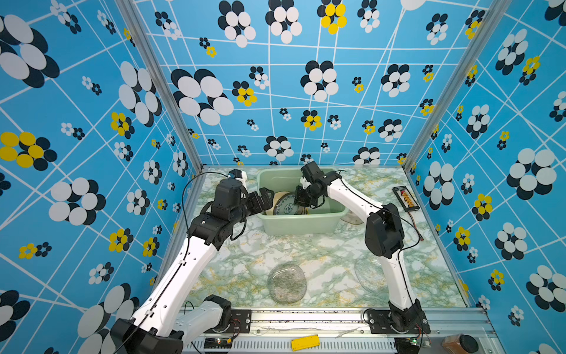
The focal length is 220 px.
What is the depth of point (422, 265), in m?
0.879
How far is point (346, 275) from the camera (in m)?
0.856
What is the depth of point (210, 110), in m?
0.998
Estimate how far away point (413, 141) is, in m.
1.135
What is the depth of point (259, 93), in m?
0.947
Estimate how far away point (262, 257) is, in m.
0.905
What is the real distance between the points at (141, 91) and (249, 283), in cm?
82.2
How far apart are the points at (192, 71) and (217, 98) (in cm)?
13.8
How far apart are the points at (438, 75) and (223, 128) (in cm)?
96.9
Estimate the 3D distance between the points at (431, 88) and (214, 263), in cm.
116.3
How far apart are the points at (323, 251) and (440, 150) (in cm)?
70.8
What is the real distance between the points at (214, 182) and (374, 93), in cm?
88.8
